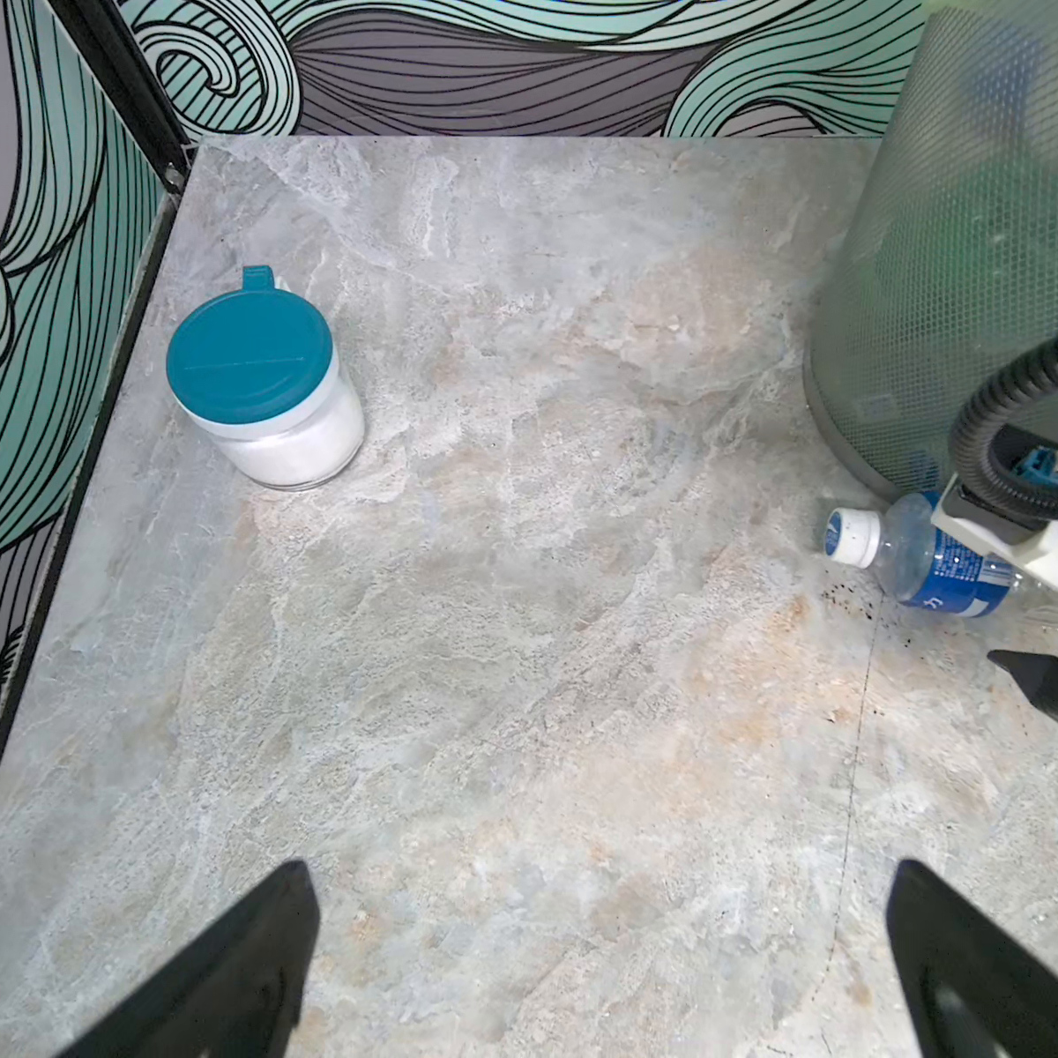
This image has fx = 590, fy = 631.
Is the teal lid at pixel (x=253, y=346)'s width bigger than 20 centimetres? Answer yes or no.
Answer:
no
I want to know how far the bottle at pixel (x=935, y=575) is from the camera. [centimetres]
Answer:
about 31.4 centimetres
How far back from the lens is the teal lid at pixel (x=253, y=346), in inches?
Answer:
about 12.7 inches
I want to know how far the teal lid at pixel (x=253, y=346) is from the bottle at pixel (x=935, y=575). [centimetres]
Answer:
about 38.3 centimetres
